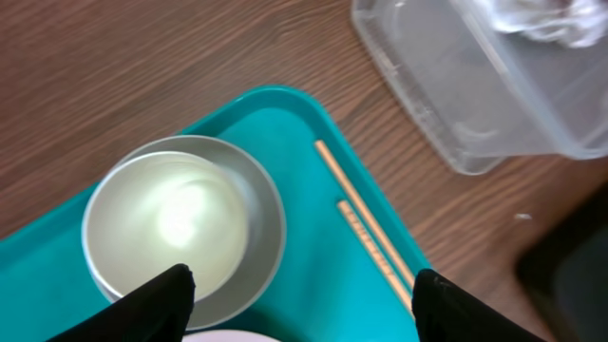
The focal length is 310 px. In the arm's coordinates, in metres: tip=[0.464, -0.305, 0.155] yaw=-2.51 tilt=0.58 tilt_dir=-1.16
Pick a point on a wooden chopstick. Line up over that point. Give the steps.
Wooden chopstick: at (321, 147)
Going straight down, the gripper lands at: (279, 241)
Gap right in the image ≈ 0.036 m
Gap up in the image ≈ 0.069 m
Image right, in the arm's axes = (cos(yaw), sin(yaw)) = (cos(-2.51), sin(-2.51)) = (-0.807, -0.590)
Image up, in the arm's axes = (-sin(yaw), cos(yaw)) = (0.590, -0.807)
Move = gap right * image right + gap up * image up = 0.036 * (-0.807, -0.590) + 0.069 * (0.590, -0.807) = (0.012, -0.077) m
Goal = tip + move = (0.464, -0.305) + (0.012, -0.077) = (0.476, -0.382) m
Distance to move = sqrt(0.012^2 + (-0.077)^2) = 0.078 m
Lined up already (within 0.02 m)? 0.078 >= 0.02, so no
